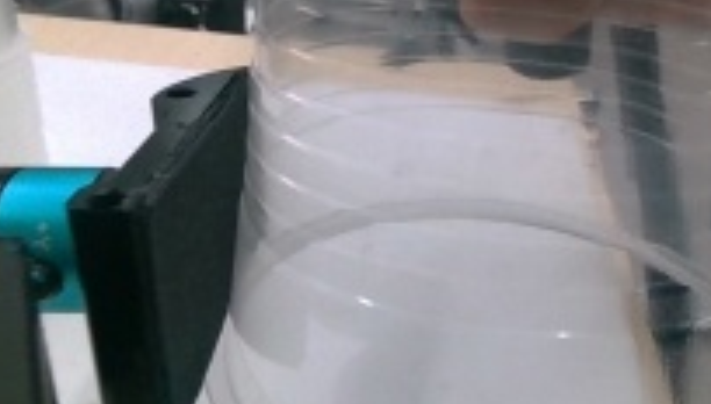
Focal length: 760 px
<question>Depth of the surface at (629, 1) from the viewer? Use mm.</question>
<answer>68 mm.</answer>
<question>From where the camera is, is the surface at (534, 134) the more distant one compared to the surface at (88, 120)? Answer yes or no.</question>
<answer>No.</answer>
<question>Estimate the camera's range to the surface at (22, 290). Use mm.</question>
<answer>69 mm.</answer>
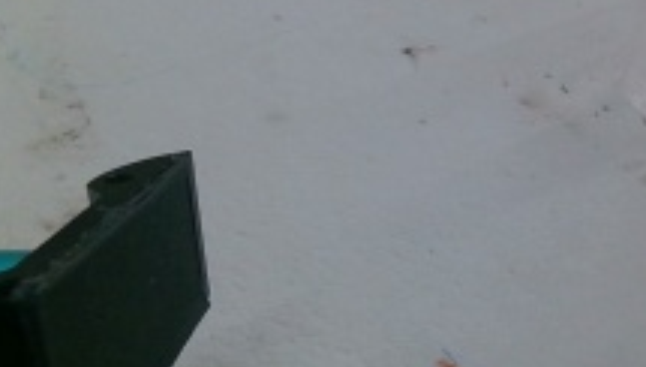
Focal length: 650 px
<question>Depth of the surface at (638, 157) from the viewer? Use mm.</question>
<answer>193 mm.</answer>
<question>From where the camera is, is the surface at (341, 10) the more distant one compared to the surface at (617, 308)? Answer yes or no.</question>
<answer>Yes.</answer>
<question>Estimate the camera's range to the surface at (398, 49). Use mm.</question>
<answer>249 mm.</answer>
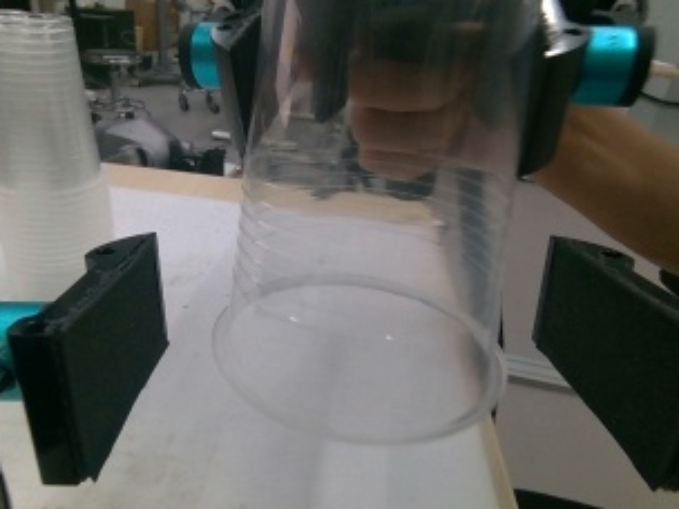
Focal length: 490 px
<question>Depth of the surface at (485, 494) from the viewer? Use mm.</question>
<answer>249 mm.</answer>
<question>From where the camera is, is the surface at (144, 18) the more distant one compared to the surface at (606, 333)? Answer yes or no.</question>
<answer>Yes.</answer>
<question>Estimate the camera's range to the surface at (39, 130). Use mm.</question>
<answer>263 mm.</answer>
